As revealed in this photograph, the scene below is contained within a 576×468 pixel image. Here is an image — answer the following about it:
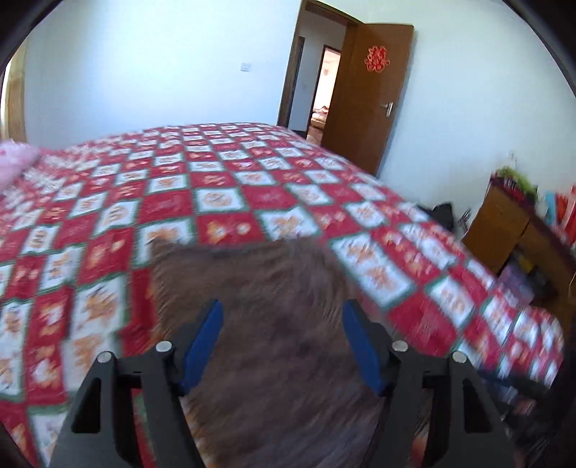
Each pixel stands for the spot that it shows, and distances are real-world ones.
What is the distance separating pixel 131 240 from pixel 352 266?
0.315 meters

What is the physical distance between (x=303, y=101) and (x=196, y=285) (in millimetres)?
4274

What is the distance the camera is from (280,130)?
3.161 ft

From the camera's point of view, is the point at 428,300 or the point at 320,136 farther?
the point at 320,136

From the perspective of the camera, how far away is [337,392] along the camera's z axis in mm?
153

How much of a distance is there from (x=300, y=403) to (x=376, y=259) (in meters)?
0.242

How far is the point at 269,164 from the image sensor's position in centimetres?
56.1

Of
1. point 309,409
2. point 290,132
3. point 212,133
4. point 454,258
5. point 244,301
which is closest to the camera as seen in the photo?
point 309,409

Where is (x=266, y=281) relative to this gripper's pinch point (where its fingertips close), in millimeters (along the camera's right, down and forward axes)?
(-15, 1, 85)

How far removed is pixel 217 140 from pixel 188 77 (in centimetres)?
132.9

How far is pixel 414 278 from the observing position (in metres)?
0.294

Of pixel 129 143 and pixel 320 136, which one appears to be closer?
pixel 129 143

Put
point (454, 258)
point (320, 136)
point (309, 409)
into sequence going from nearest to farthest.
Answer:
point (309, 409) < point (454, 258) < point (320, 136)

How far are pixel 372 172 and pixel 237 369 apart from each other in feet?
7.690

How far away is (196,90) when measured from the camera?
4.782 feet

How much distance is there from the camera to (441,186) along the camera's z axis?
4.962 ft

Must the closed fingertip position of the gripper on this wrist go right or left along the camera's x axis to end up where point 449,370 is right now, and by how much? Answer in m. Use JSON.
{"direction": "right", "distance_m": 0.061}

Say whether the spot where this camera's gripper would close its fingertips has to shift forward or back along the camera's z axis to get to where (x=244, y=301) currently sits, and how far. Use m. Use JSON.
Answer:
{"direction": "forward", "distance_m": 0.060}

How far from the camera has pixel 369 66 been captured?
161.5 centimetres

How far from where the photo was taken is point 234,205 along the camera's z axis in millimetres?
368

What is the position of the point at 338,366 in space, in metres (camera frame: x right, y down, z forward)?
(0.050, 0.107, 0.169)

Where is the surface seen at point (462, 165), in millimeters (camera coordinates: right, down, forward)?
(1497, -663, 1275)

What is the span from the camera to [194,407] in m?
0.122

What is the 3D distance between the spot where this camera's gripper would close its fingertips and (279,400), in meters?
0.086

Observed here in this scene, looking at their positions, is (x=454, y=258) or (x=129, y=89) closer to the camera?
(x=454, y=258)

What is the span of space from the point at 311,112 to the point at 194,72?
9.560ft

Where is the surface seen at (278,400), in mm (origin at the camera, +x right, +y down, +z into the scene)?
(-2, 121, 141)
